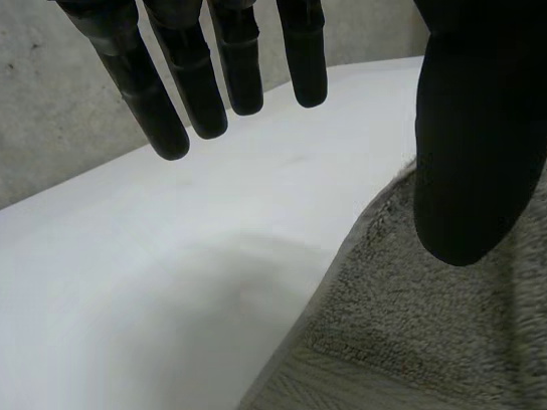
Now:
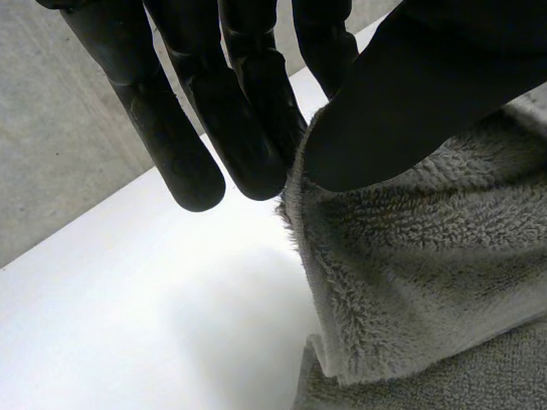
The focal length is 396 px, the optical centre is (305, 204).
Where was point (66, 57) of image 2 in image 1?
out of view
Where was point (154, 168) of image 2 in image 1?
[10, 207]
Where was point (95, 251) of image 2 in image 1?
out of view
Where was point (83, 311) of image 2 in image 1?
out of view
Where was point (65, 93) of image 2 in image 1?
out of view
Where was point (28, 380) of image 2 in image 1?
out of view
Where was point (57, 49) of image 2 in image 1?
out of view
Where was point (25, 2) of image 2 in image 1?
out of view
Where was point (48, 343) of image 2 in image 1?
out of view
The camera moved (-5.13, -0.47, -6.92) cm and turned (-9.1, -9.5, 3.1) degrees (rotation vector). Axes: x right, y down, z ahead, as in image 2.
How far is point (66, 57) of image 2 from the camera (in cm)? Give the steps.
Match in image 1: out of view, so can't triangulate
Depth: about 51.8 cm
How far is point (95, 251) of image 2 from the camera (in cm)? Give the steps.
Match in image 1: out of view, so can't triangulate
Depth: about 44.7 cm
